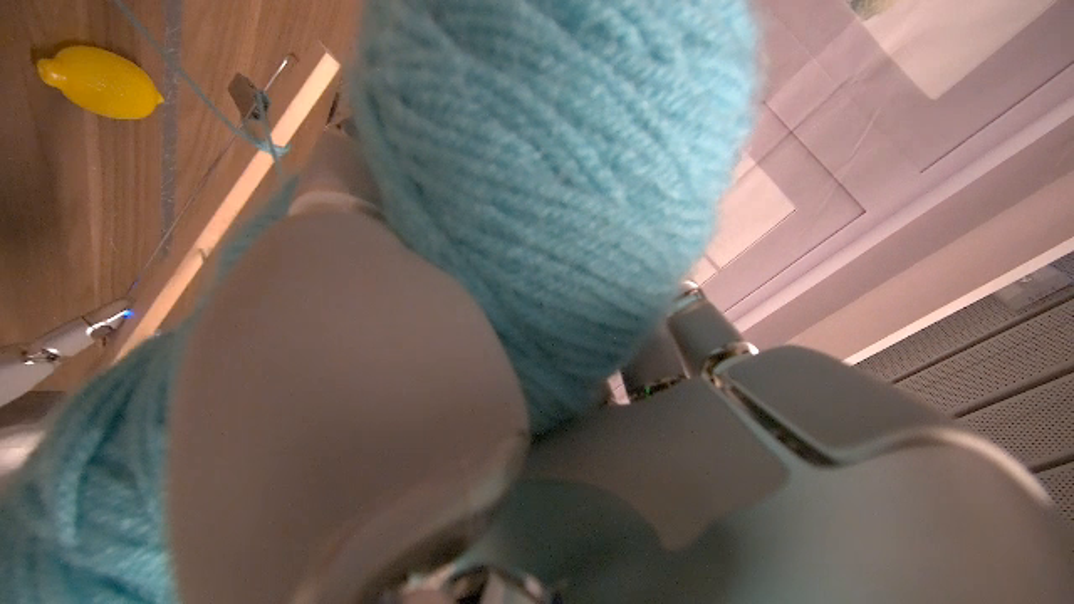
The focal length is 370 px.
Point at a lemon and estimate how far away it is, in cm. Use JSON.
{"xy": [103, 83], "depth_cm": 39.9}
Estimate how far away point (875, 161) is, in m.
0.446
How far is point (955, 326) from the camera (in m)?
0.479
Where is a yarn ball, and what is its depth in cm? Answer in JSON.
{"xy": [554, 111], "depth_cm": 6.8}
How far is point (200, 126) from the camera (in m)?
0.541
